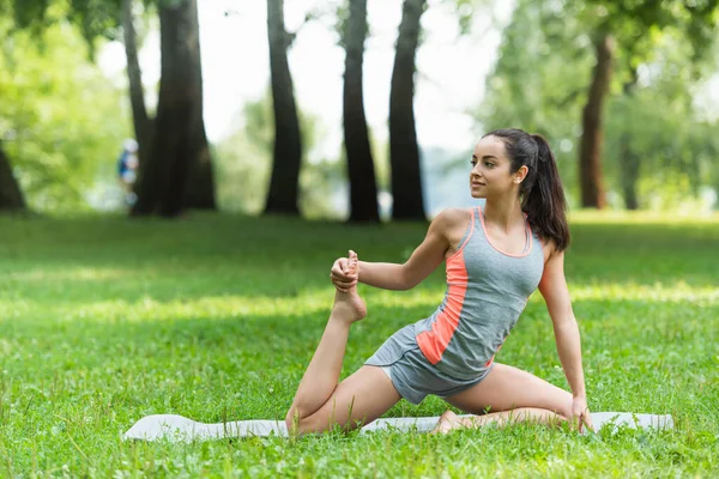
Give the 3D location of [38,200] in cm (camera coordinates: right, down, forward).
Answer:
(-1821, -221, 5400)

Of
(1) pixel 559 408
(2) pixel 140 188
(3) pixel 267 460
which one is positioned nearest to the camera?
(3) pixel 267 460

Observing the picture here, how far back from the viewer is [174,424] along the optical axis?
5078 millimetres

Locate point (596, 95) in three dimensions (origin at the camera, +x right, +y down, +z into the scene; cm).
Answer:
(809, -493, 3247)

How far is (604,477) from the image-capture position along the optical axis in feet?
13.0

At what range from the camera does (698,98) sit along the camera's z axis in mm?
45938

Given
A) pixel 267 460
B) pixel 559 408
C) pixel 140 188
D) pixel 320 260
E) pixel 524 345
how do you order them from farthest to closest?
pixel 140 188
pixel 320 260
pixel 524 345
pixel 559 408
pixel 267 460

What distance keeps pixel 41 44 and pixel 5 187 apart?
3.90m

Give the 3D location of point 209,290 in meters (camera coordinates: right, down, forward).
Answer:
(-1.98, 0.67, 12.51)

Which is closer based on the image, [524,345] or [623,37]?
[524,345]

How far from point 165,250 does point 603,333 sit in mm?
11432

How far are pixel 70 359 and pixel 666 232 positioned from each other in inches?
709

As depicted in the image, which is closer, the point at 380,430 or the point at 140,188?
the point at 380,430

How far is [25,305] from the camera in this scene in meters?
10.8

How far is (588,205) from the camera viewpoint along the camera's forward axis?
33.6 meters

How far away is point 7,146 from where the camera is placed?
46500mm

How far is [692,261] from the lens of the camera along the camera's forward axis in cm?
1523

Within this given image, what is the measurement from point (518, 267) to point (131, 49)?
25.7 m

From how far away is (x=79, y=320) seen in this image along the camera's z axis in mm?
9805

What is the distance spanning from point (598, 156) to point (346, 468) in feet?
101

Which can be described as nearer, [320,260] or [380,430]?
[380,430]

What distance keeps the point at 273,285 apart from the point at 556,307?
807 centimetres

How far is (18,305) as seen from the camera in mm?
10828
